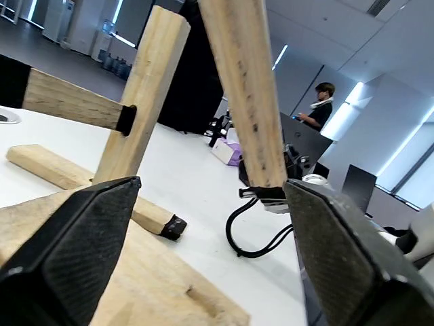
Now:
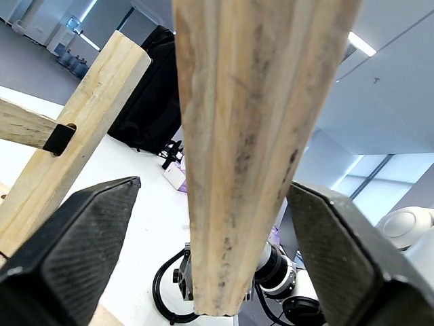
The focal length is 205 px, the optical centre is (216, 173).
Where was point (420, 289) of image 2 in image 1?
on the gripper
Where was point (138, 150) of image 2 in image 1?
[185, 132]
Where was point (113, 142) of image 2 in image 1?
[163, 128]
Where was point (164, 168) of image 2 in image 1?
[211, 145]
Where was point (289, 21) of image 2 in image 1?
moved
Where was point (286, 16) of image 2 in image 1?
moved
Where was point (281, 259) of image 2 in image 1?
hidden
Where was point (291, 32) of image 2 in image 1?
moved
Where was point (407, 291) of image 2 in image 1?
on the gripper
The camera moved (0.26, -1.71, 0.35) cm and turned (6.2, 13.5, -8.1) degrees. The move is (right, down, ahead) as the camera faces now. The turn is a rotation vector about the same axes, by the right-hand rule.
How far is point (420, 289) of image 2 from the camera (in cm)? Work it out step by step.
In image 1: it moves with the camera, so can't triangulate
Depth: about 5.6 cm
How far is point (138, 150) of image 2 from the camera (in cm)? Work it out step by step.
In image 1: (185, 132)
Lens distortion: small
With the camera's turn undone = (185, 132) rotated by (-6.2, -13.5, 8.1) degrees = (139, 145)
Shift in y = 145 - 150 = -5 px, too small to triangulate
Depth: about 76.7 cm
